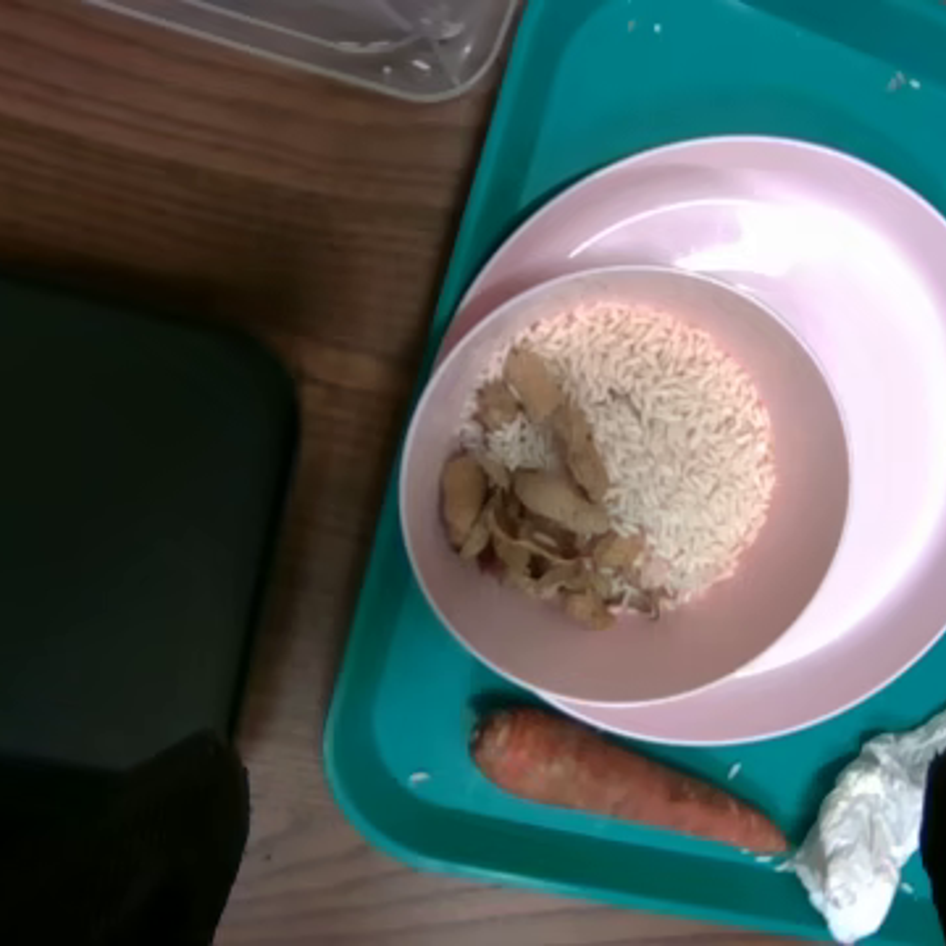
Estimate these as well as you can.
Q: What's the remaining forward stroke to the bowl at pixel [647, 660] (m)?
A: 0.131 metres
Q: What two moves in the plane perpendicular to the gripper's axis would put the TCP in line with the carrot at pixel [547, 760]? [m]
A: left 0.012 metres, down 0.124 metres
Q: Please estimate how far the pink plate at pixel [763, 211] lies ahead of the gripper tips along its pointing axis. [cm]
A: 19.2 centimetres
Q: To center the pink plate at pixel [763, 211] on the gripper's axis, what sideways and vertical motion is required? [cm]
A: right 5.2 centimetres, up 3.1 centimetres
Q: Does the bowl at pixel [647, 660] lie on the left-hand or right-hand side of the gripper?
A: right
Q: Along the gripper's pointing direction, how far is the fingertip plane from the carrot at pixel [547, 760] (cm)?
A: 12.9 centimetres
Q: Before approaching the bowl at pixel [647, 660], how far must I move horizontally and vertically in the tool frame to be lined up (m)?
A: right 0.018 metres, down 0.087 metres
